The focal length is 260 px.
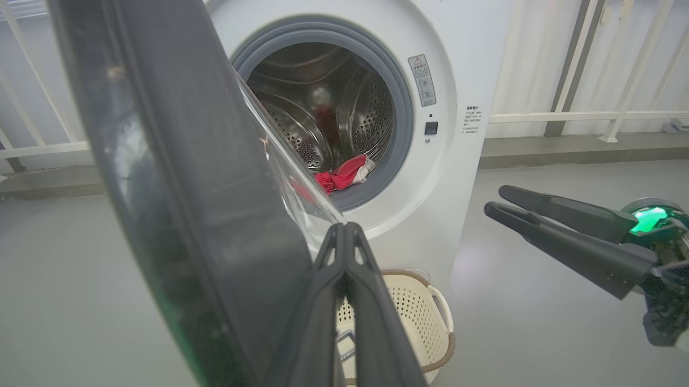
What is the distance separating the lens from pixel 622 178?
1213 mm

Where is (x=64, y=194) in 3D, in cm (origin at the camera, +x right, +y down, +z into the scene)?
(-141.2, -6.5, 124.3)

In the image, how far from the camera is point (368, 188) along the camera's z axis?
51.2 cm

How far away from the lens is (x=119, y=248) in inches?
37.39

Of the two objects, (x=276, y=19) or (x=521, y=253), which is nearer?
(x=276, y=19)

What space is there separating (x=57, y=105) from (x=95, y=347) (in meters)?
1.15

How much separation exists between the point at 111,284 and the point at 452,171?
1.05 metres

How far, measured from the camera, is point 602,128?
4.696 feet

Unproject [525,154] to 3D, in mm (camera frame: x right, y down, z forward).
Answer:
(924, -274, 1328)

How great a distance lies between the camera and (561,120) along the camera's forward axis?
1467 millimetres

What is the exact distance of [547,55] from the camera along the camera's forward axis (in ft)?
4.13

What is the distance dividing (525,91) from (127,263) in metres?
1.95

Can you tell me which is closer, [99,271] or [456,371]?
[456,371]

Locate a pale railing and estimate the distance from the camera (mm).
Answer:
[565,116], 1383 mm

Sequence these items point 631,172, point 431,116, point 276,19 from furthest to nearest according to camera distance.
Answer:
point 631,172
point 431,116
point 276,19

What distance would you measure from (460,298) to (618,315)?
1.253 ft

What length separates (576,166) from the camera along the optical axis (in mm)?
1330

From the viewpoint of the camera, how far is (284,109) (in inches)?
30.13
